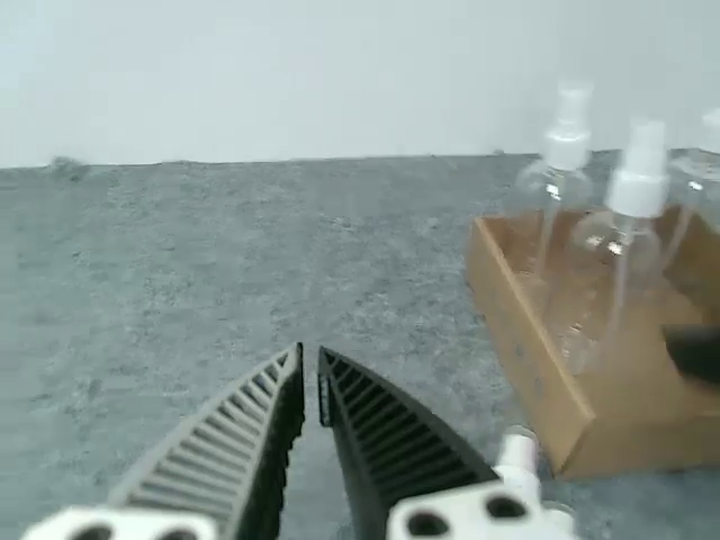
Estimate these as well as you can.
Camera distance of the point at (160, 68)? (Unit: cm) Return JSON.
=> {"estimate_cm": 41.1}
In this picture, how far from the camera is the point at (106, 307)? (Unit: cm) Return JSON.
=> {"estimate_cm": 32.4}
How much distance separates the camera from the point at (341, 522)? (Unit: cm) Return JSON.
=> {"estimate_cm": 23.2}
